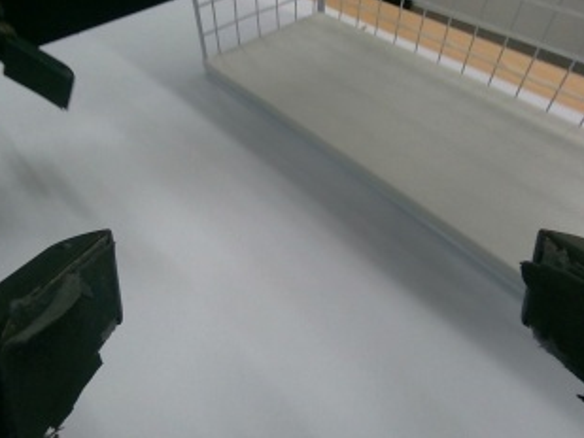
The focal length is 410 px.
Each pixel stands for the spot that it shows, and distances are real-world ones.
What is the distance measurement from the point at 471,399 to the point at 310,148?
20.2cm

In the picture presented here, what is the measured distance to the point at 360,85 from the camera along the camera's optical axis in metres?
0.351

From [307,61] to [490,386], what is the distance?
0.300 metres

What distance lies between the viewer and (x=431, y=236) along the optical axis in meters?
0.266

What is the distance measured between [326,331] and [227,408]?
0.212 ft

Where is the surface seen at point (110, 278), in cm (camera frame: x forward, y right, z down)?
(8.2, -3.7, 1.2)

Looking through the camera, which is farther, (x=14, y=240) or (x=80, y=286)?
(x=14, y=240)

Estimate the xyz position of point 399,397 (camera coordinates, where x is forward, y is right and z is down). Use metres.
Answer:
(0.203, 0.053, 0.088)

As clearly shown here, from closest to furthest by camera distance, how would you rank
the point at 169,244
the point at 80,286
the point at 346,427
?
the point at 80,286
the point at 346,427
the point at 169,244

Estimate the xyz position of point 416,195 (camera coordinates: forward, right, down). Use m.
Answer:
(0.269, 0.081, -0.015)

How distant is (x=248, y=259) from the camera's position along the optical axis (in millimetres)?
257

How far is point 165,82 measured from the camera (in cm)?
38.9

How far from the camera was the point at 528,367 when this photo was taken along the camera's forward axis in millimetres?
212

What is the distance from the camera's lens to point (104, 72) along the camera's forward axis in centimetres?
40.2

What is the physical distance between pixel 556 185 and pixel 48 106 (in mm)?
413

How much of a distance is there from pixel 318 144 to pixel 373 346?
0.514 ft

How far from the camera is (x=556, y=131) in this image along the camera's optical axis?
1.006ft

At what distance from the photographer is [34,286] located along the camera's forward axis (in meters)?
0.064

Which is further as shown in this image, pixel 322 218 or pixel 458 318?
pixel 322 218

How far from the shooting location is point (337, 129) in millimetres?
315

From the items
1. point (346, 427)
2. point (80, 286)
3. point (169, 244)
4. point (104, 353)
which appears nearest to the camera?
point (80, 286)

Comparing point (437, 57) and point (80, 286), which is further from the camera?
point (437, 57)

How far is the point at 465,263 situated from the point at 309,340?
0.355ft
